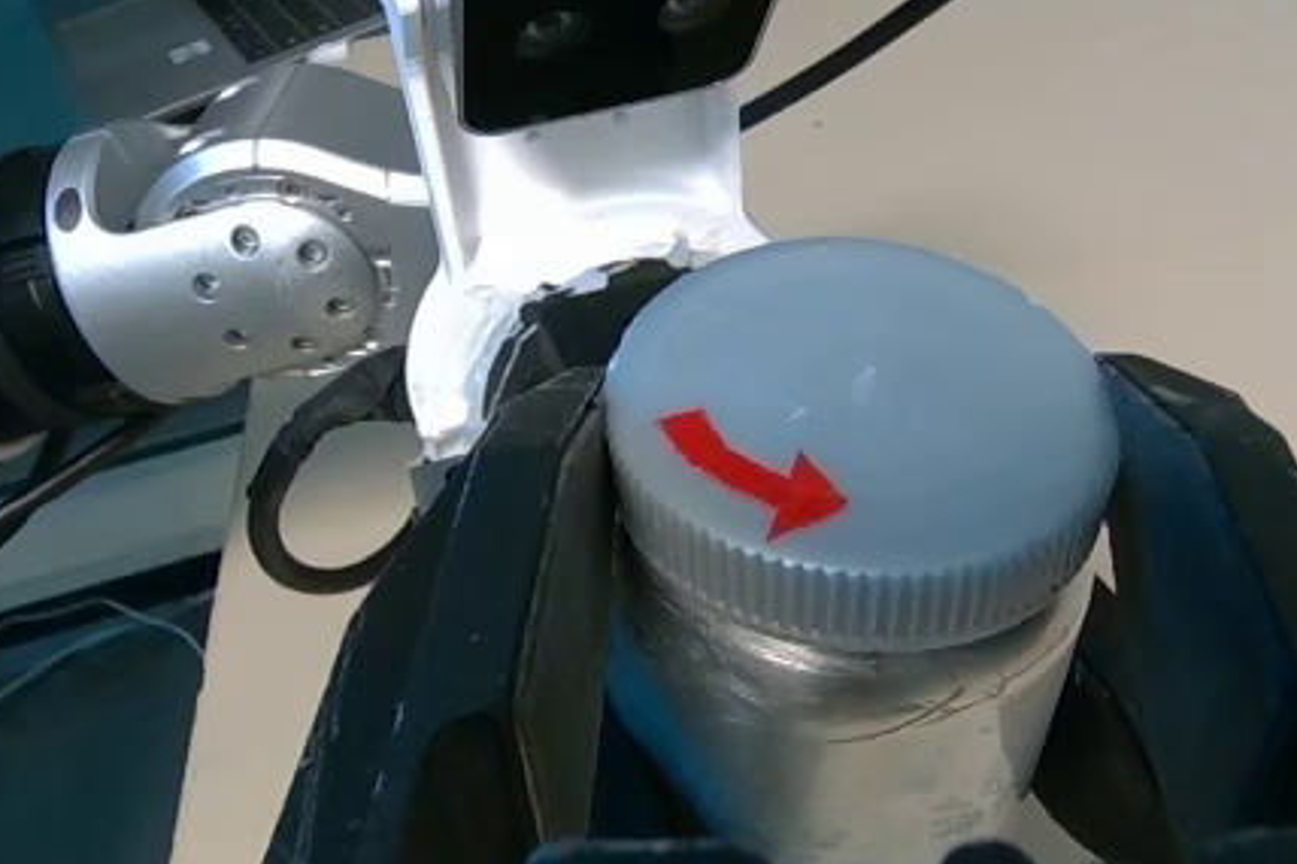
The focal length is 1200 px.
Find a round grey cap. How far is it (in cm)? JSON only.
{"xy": [862, 438], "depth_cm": 11.2}
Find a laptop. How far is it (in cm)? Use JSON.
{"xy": [168, 28], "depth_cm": 68.7}
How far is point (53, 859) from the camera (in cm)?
116.5
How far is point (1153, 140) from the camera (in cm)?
47.2
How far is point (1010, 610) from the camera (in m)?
0.106
